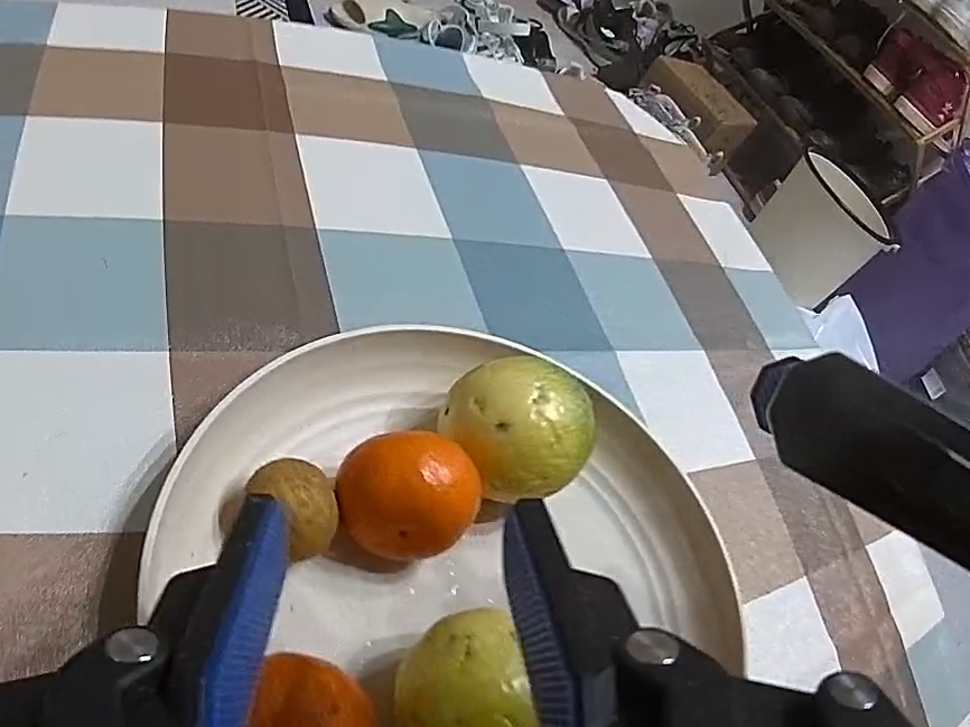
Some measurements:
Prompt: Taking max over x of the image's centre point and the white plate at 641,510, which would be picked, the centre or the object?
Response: The object.

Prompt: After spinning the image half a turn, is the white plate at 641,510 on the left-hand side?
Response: Yes.

